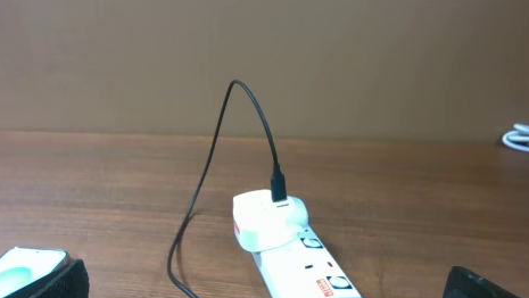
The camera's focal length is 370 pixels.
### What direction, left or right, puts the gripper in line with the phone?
For the phone, it's left.

